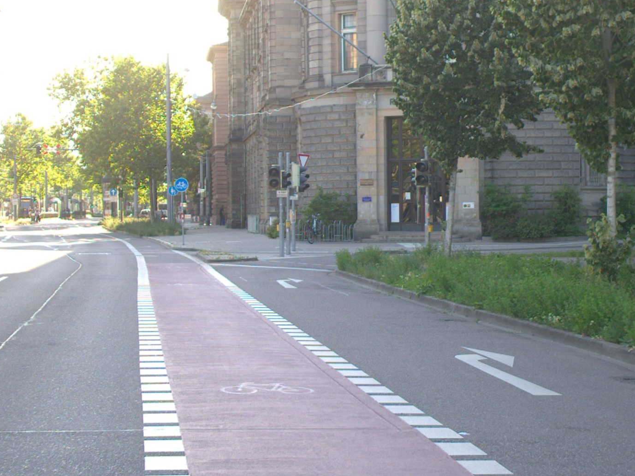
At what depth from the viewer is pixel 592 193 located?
223ft

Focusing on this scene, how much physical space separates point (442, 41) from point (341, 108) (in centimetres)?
3466

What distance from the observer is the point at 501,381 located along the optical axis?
1438 cm

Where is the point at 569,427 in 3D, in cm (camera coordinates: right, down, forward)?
(181, 135, 1135)

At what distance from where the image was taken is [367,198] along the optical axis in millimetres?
71211

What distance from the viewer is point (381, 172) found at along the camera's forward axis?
69.5 meters

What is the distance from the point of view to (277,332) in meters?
19.9

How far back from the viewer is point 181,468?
30.2ft

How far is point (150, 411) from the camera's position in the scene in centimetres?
1180

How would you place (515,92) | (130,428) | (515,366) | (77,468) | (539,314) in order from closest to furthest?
(77,468) < (130,428) < (515,366) < (539,314) < (515,92)

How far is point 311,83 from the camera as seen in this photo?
79.3m

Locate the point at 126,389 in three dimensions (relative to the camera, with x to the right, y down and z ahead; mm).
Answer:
(-1602, 1262, 13264)

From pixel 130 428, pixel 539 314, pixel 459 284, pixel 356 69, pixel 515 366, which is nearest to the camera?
pixel 130 428

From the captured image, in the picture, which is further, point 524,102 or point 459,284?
point 524,102

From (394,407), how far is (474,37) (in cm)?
2614

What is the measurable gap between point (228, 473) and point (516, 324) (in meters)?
13.5

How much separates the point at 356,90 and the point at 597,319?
53425 millimetres

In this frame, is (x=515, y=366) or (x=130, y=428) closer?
(x=130, y=428)

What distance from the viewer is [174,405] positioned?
12.2m

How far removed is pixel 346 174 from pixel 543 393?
5847 cm

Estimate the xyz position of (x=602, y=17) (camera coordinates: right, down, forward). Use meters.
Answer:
(4.41, -3.39, 24.41)

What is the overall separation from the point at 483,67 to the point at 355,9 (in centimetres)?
3562

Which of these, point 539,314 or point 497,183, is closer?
point 539,314
